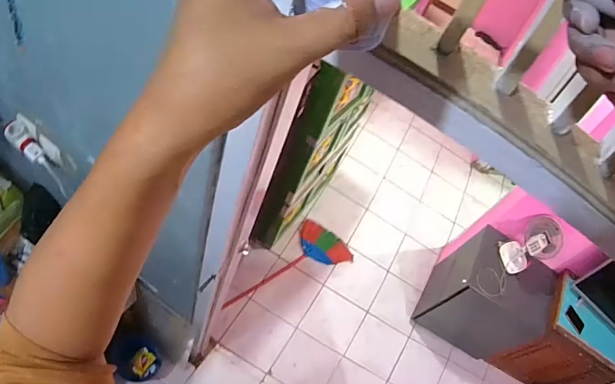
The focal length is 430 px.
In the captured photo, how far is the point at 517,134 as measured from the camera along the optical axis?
0.34 metres

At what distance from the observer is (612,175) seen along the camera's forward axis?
351mm

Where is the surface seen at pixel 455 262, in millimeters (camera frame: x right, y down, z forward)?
(795, 385, 2202)

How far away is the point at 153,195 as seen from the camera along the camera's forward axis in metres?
0.22

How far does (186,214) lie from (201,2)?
59.4 centimetres

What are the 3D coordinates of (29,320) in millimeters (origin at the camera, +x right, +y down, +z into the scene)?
(-185, 94, 240)

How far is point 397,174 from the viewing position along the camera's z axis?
2.88 meters

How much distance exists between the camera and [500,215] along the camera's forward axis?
209.0cm

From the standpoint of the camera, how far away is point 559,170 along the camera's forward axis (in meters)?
0.34

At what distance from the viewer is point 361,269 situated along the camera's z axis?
2461mm

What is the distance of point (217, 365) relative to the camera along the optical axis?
2.02 m

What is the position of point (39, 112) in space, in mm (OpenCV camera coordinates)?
(-596, -169, 817)

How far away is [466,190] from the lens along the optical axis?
297.9 cm
